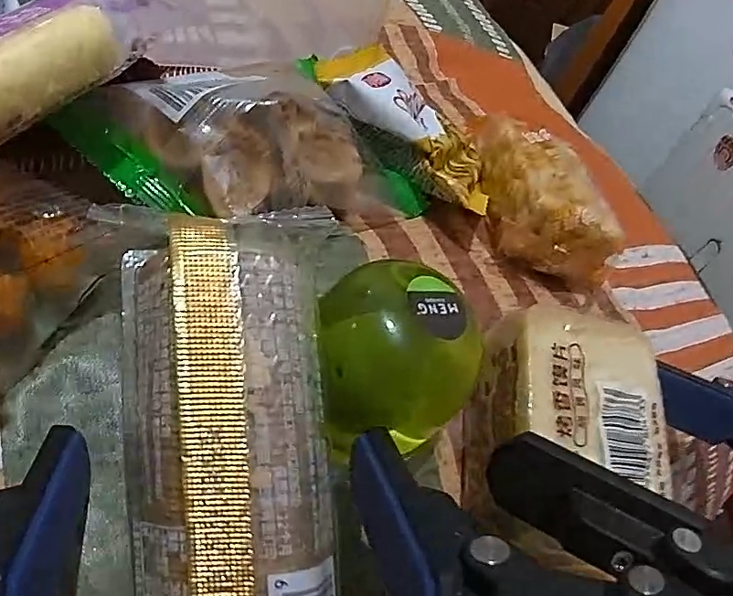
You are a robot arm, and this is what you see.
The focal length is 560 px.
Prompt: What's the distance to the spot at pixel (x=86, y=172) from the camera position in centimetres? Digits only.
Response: 13.4

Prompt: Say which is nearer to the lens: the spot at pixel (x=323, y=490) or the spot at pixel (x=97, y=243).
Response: spot at pixel (x=323, y=490)

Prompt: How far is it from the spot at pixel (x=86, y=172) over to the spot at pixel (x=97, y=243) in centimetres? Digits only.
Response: 2.5

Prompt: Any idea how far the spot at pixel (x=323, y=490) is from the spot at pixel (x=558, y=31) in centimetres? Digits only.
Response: 203.3

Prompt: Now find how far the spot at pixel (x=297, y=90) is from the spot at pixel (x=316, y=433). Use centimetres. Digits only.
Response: 11.2

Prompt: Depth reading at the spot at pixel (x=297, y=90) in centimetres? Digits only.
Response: 16.7

